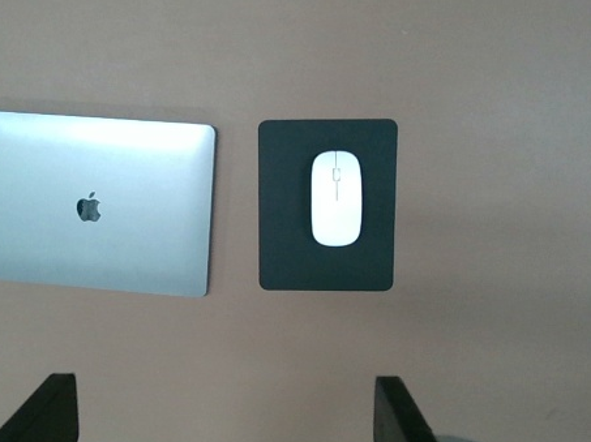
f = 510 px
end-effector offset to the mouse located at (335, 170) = Right 4 inches, up 3 inches and forward 17 inches
